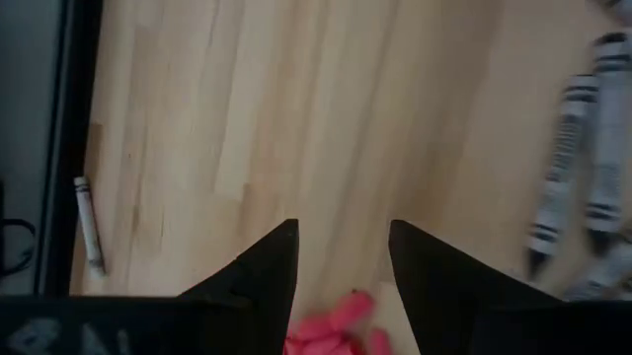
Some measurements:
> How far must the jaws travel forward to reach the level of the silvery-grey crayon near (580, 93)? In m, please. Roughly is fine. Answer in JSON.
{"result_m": 0.04}
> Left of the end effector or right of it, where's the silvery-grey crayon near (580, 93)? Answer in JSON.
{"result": "right"}
